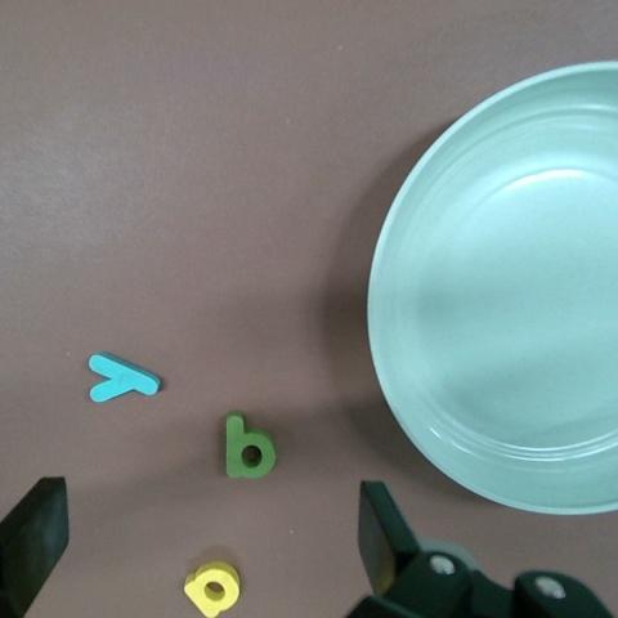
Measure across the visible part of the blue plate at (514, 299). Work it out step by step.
True size: about 18.5 cm
Edge pixels: (513, 86), (513, 505)
Size in the image = 505 - 86 = 419 px
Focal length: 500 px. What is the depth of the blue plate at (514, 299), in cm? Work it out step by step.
Depth = focal length * true size / size in the image = 500 * 18.5 / 419 = 22.1 cm
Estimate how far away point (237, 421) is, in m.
0.245
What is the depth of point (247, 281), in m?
0.241
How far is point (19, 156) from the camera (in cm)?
23.2
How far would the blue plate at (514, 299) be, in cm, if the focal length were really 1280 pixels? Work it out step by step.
Depth = focal length * true size / size in the image = 1280 * 18.5 / 419 = 56.5 cm
